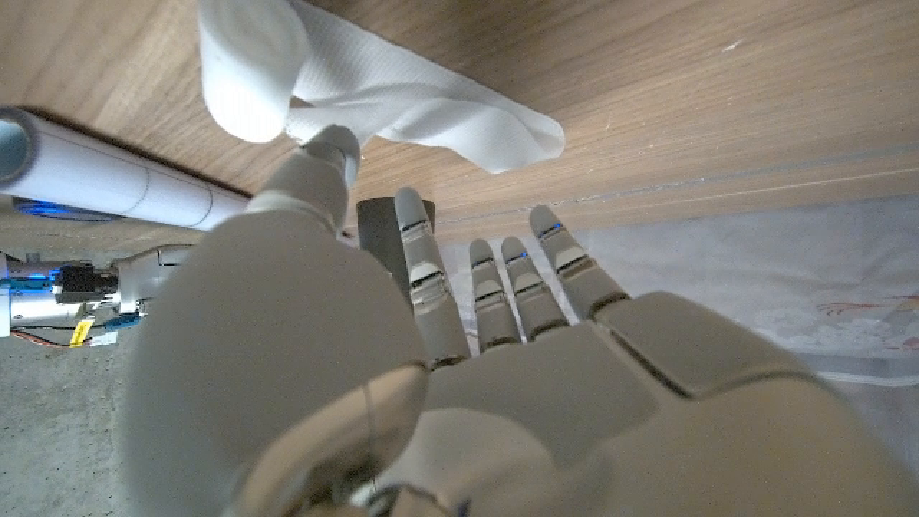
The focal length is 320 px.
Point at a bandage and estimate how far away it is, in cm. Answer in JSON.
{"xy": [345, 94], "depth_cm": 13.5}
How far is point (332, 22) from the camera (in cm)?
10.2
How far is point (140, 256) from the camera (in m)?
0.381
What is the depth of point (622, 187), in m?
0.323
